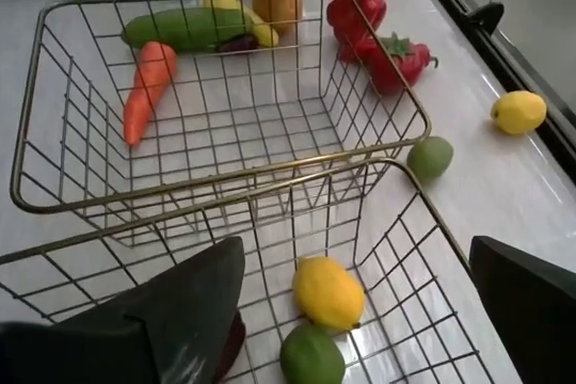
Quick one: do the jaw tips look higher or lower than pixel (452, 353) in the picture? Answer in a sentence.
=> In the picture, the jaw tips appear higher than pixel (452, 353).
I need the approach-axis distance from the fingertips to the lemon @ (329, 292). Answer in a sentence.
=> Counting only the direction the gripper points, the lemon @ (329, 292) is ahead of the jaw tips by 11.8 cm.
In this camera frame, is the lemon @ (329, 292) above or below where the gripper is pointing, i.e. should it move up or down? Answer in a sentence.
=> In the wrist camera frame, the gripper points at the lemon @ (329, 292) by going down.
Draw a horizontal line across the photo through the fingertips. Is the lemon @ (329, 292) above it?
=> No.
